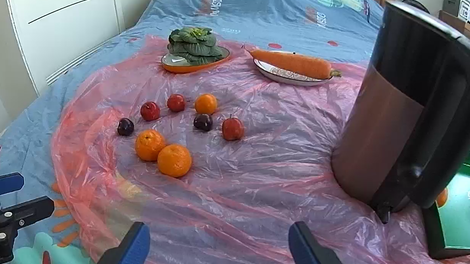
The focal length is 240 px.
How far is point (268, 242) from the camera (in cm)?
23.1
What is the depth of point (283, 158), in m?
0.312
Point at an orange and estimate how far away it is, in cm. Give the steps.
Pixel: (173, 158)
Edges: (157, 160), (191, 160)
Apparent span = 191 - 157 = 34 px
True span ~ 4.5 cm
Distance = focal length * true span / apparent span = 240 * 4.5 / 34 = 31.8 cm
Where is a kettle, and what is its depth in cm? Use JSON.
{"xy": [379, 146], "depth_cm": 21.5}
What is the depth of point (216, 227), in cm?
24.5
